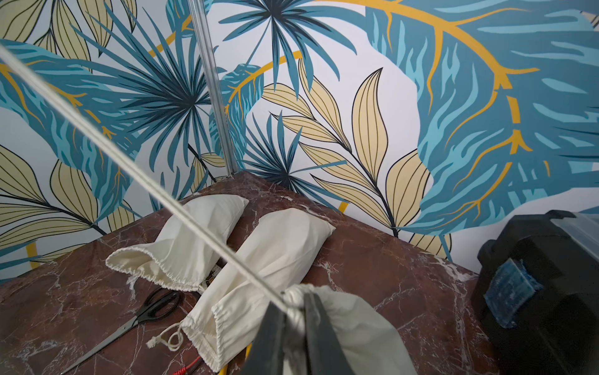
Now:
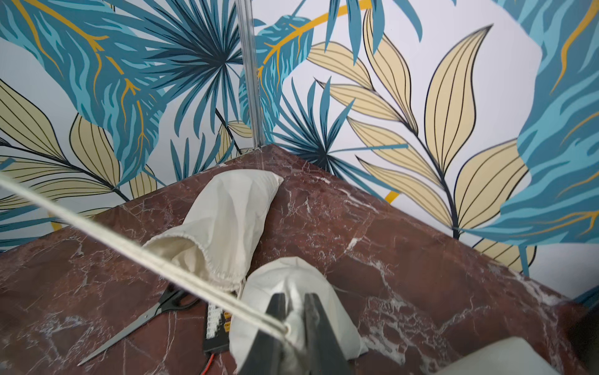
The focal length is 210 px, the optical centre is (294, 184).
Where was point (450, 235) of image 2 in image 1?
[391, 234]
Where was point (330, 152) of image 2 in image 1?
[291, 173]
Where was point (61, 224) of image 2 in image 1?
[39, 262]
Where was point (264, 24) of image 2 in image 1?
[225, 71]
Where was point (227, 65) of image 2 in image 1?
[197, 106]
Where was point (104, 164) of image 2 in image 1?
[82, 202]
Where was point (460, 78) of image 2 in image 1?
[370, 107]
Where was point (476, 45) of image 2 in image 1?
[375, 82]
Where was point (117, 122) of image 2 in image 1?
[94, 164]
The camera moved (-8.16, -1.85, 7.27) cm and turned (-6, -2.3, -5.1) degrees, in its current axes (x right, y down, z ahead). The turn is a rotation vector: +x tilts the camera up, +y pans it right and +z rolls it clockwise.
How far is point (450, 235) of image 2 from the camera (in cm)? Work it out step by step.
Match in image 1: (391, 234)
Lens distortion: small
Corrected for the turn = (391, 234) rotated by (6, 2.3, 5.1) degrees = (395, 221)
Disparity in x = 395 - 450 = -55 px
Pixels from centre = 395 - 294 = 101 px
Depth = (focal length × move right - pixels from centre × move ahead) / disparity = (210 × (-8.16) - 101 × 7.27) / (-55) = (-1713.6 - 734.27) / (-55) = -2447.87 / (-55) = 44.5 cm
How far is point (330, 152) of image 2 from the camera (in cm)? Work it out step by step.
Match in image 1: (291, 173)
Lens distortion: small
Corrected for the turn = (291, 173) rotated by (6, 2.3, 5.1) degrees = (301, 151)
Disparity in x = 301 - 330 = -29 px
Pixels from centre = 301 - 294 = 7 px
Depth = (focal length × move right - pixels from centre × move ahead) / disparity = (210 × (-8.16) - 7 × 7.27) / (-29) = (-1713.6 - 50.89) / (-29) = -1764.49 / (-29) = 60.8 cm
